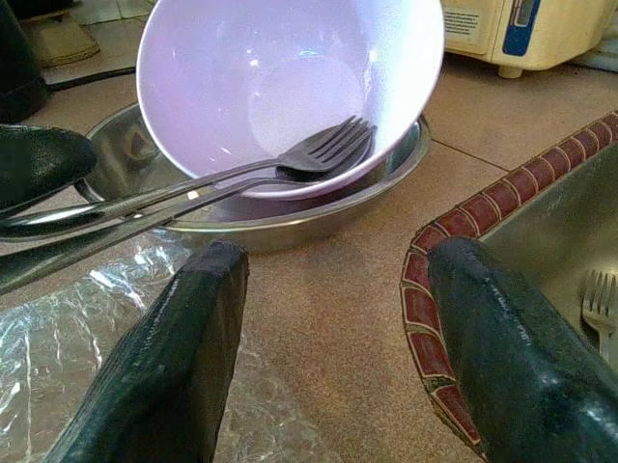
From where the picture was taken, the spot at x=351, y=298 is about 153 mm away.
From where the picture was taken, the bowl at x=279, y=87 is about 229 mm away.
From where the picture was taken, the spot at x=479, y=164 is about 224 mm away.
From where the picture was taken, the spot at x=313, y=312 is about 149 mm away.
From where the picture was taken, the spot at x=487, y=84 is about 315 mm away.
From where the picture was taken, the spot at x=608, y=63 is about 319 mm away.
